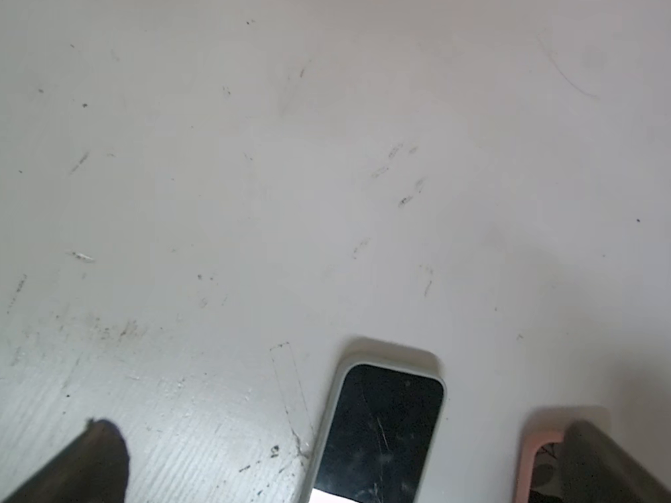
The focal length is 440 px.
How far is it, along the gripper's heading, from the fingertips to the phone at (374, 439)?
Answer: 0.122 m or so.
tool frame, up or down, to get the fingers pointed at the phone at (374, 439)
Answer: Go down.
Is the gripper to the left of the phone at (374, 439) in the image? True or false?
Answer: True
